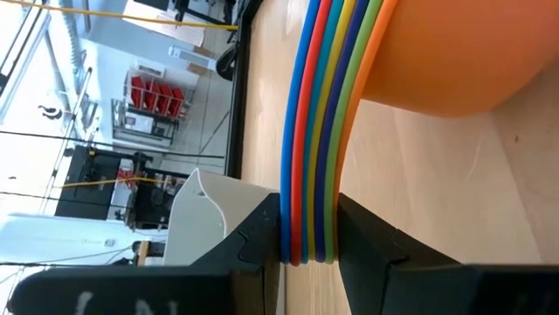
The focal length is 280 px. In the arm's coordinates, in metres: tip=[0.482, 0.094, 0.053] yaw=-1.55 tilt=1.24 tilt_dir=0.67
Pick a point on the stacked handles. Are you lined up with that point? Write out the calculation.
Stacked handles: at (311, 236)
Where the gripper would land if it went straight down: (418, 230)
Gap right in the picture ≈ 0.015 m (measured in the arm's xy plane; from this camera angle, the point appears left of the landing spot)
Gap up in the picture ≈ -0.014 m
Picture right, in the arm's axes = (cos(yaw), sin(yaw)) = (cos(-1.55), sin(-1.55)) = (0.021, -1.000)
Picture up, in the arm's axes = (-sin(yaw), cos(yaw)) = (1.000, 0.021)
Move = gap right · picture right + gap up · picture up = 0.015 · (0.021, -1.000) + (-0.014) · (1.000, 0.021) = (-0.014, -0.015) m
New position = tip + move = (0.482, 0.094) + (-0.014, -0.015) = (0.468, 0.079) m
Distance to move = √((-0.014)² + (-0.015)²) = 0.021 m
Lined up (within 0.02 m)? 0.021 ≥ 0.02, so no
